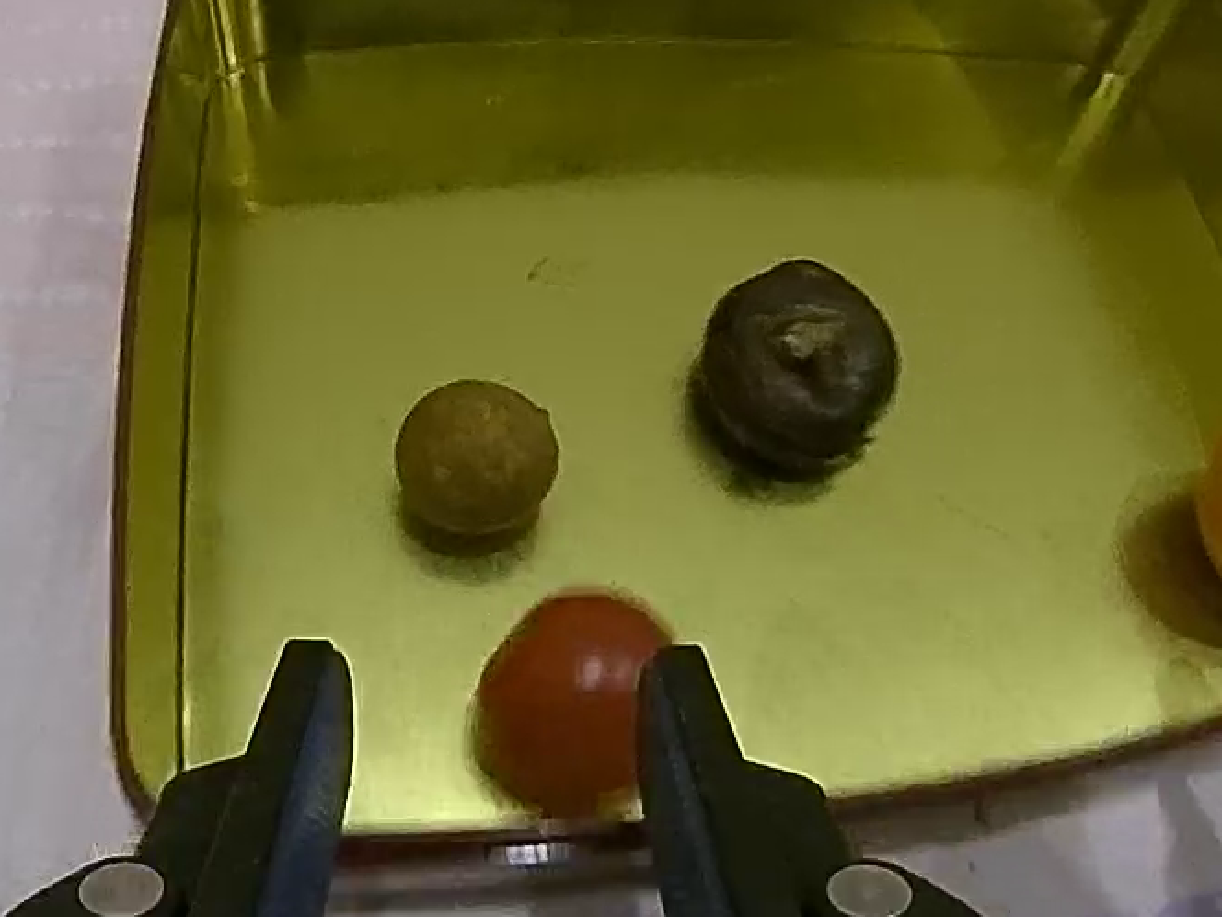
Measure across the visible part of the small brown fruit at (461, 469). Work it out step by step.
Physical size ≈ 2.6 cm
Edge pixels: (396, 469), (558, 469)
Size in the image = 558 - 396 = 162 px
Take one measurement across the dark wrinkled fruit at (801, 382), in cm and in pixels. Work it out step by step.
Physical size ≈ 3.4 cm
Edge pixels: (707, 324), (873, 427)
Size in the image = √((873 - 707)² + (427 - 324)²) = 195 px
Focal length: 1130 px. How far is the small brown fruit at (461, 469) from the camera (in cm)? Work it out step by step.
Depth = focal length × physical size / size in the image = 1130 × 2.6 / 162 = 18.1 cm
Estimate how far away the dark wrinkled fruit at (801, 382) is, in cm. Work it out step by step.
Depth = focal length × physical size / size in the image = 1130 × 3.4 / 195 = 19.7 cm
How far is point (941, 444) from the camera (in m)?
0.204
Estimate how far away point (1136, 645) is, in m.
0.183
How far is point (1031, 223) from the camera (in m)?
0.234
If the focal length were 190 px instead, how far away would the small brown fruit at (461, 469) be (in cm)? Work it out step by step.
Depth = focal length × physical size / size in the image = 190 × 2.6 / 162 = 3.0 cm
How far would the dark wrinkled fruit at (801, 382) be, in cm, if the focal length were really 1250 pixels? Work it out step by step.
Depth = focal length × physical size / size in the image = 1250 × 3.4 / 195 = 21.8 cm
